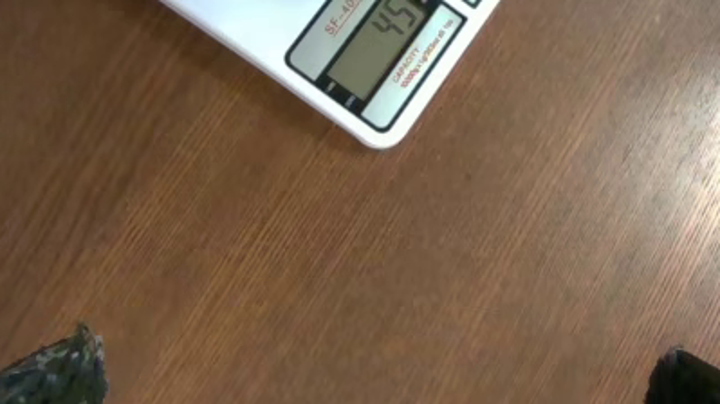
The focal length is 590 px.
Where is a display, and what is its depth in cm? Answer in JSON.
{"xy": [361, 64], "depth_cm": 26.1}
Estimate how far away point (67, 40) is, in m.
0.274
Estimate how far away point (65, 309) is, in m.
0.255
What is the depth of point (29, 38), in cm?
27.3
